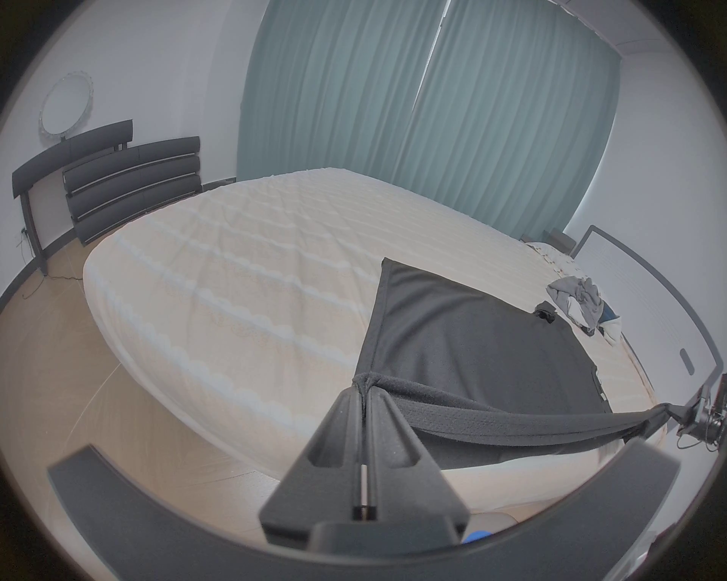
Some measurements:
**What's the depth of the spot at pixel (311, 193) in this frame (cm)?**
60.6

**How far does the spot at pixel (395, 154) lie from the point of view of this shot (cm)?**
135.2

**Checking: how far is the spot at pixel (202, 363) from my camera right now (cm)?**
15.0

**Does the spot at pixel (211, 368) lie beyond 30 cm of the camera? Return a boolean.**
false

